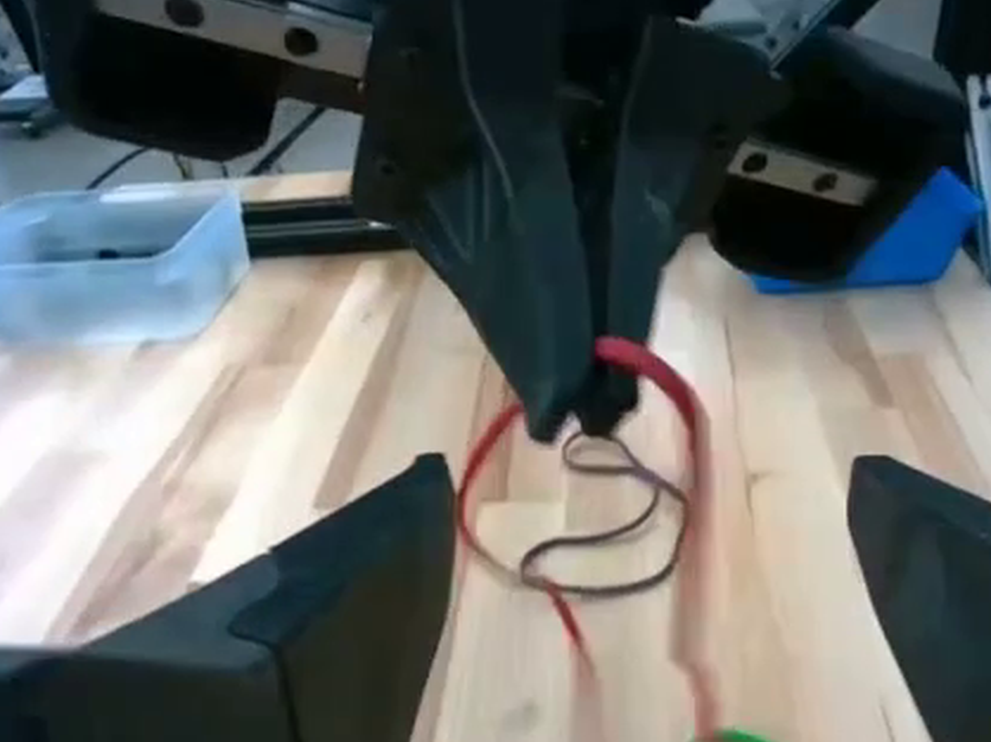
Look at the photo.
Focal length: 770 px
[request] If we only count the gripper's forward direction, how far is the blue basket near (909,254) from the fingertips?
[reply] 39.4 cm
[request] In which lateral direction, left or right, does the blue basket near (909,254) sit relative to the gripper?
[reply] Right
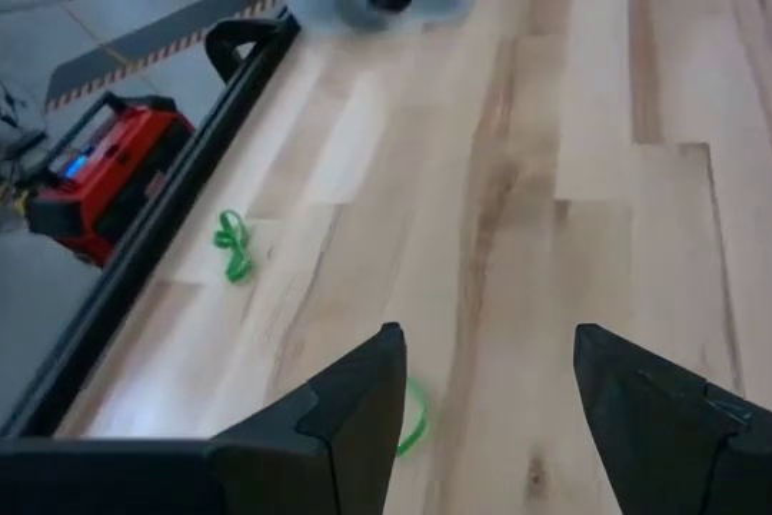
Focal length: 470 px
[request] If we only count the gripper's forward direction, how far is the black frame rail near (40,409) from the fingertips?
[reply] 12.3 cm
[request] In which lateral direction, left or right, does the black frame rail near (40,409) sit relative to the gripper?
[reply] Left
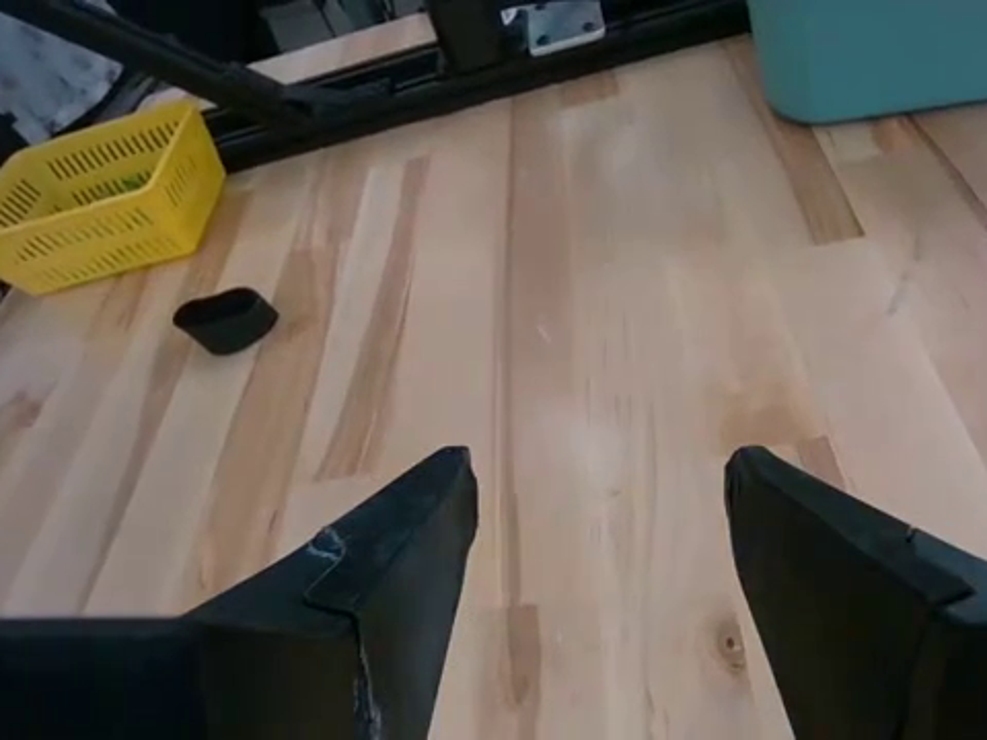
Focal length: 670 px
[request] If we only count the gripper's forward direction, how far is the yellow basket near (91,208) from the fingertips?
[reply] 30.5 cm
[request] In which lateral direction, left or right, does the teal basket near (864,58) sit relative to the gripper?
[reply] Right
